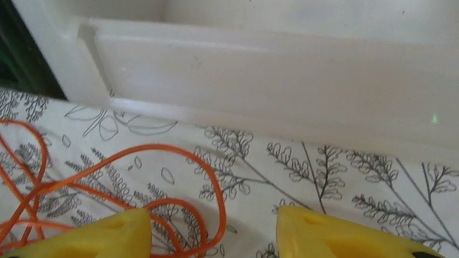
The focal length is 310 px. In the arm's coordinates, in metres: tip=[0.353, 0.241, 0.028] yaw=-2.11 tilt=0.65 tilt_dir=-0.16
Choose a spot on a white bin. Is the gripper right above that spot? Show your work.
White bin: at (271, 66)
Going straight down, the gripper lands at: (224, 213)
Error right in the picture ≈ 0.021 m
Error up in the picture ≈ 0.038 m
Picture right, in the arm's axes = (cos(yaw), sin(yaw)) = (cos(-2.11), sin(-2.11)) = (-0.513, -0.858)
Picture up, in the arm's axes = (-sin(yaw), cos(yaw)) = (0.858, -0.513)
Move = error right * picture right + error up * picture up = 0.021 * (-0.513, -0.858) + 0.038 * (0.858, -0.513) = (0.022, -0.038) m
Goal = tip + move = (0.353, 0.241) + (0.022, -0.038) = (0.375, 0.203) m
Distance to move = sqrt(0.022^2 + (-0.038)^2) = 0.044 m
Lined up (within 0.02 m)? 0.044 >= 0.02, so no
